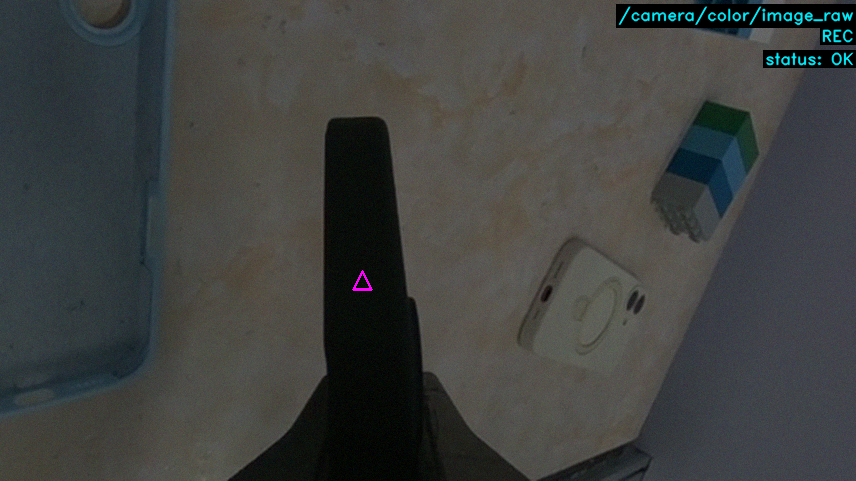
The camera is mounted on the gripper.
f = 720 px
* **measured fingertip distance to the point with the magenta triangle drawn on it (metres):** 0.047
